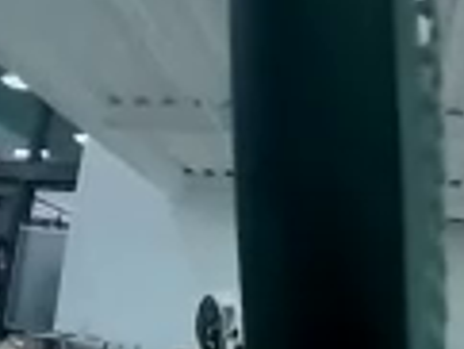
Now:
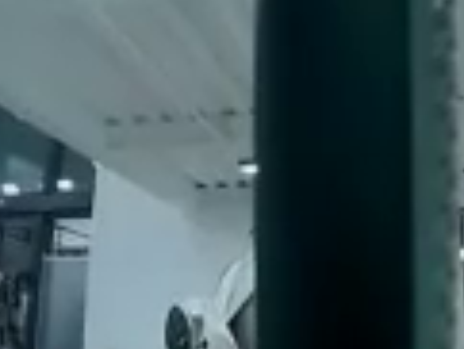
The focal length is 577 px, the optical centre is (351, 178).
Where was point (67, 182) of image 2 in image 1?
[48, 152]
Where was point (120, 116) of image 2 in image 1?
[123, 96]
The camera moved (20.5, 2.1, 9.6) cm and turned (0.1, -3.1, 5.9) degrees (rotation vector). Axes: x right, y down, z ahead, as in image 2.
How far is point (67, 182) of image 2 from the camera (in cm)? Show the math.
In image 1: (48, 152)
Lens distortion: too large to triangulate
Estimated depth ≈ 640.9 cm
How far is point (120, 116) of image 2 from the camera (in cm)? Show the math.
In image 1: (123, 96)
Lens distortion: too large to triangulate
Estimated depth ≈ 441.2 cm
